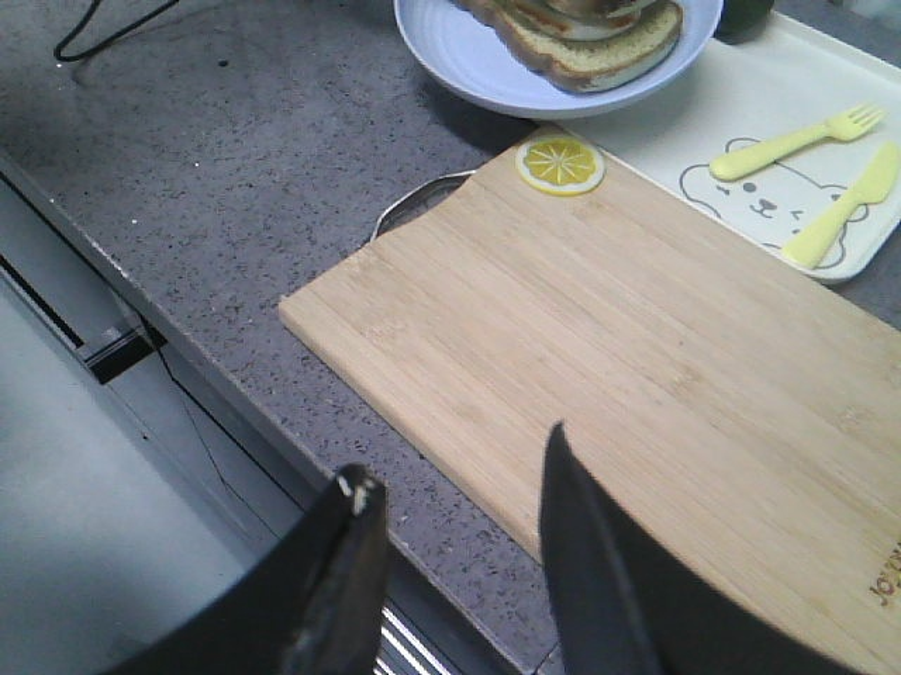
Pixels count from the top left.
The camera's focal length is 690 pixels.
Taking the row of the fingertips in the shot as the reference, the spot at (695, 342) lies above it.
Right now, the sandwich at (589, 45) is 44.8 cm from the gripper tips.
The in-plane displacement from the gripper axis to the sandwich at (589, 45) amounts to 9.4 cm to the right and 8.0 cm up.
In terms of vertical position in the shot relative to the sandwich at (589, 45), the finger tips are further down.
